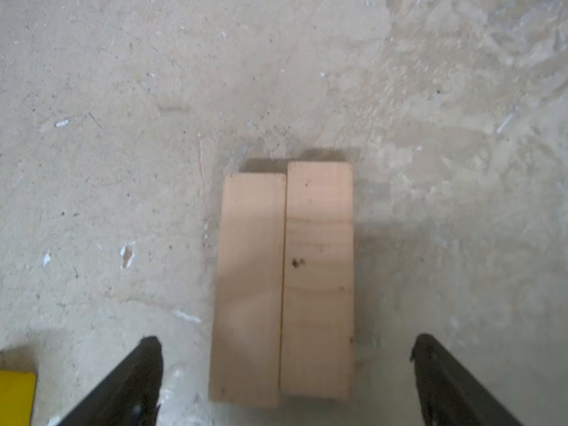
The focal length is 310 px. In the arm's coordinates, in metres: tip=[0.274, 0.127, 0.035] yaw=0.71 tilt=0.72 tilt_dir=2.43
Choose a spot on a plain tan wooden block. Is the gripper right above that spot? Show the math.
Plain tan wooden block: at (318, 257)
Where the gripper would land: (286, 344)
Offset right in the image ≈ 0.011 m
Offset up in the image ≈ 0.027 m
Image right, in the arm's axes = (cos(yaw), sin(yaw)) = (cos(0.71), sin(0.71)) = (0.758, 0.652)
Image up, in the arm's axes = (-sin(yaw), cos(yaw)) = (-0.652, 0.758)
Move = offset right × image right + offset up × image up = 0.011 × (0.758, 0.652) + 0.027 × (-0.652, 0.758) = (-0.009, 0.028) m
Target = tip + move = (0.274, 0.127) + (-0.009, 0.028) = (0.265, 0.155) m
Distance to move = √((-0.009)² + 0.028²) = 0.029 m
Lined up (within 0.02 m)? 0.029 ≥ 0.02, so no
